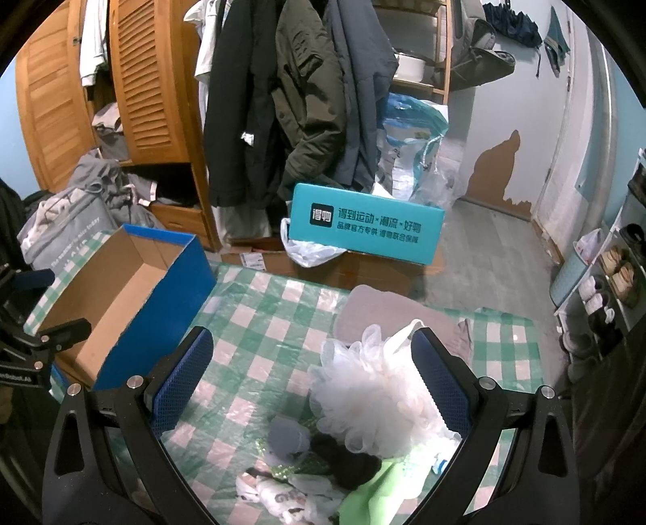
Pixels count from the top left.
Before I do anything, I need to know how wide the teal box is. [millimeters]
Answer: About 133 mm.
Need depth of the green checked tablecloth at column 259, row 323 from the camera. [millimeters]
Answer: The depth is 371 mm.
Please tell me the depth of the grey sock as seen from the camera. [millimeters]
Answer: Roughly 209 mm from the viewpoint.
Can you tell me which is farther away, the grey cloth or the teal box?
Answer: I think the teal box.
